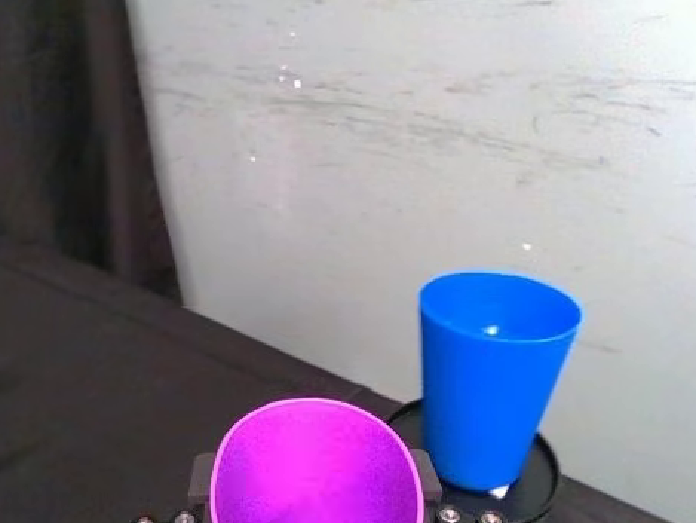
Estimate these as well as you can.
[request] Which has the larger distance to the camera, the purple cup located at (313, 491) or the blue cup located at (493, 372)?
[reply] The blue cup
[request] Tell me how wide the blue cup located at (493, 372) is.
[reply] 2.0 in
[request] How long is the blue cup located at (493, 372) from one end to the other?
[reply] 3.7 in
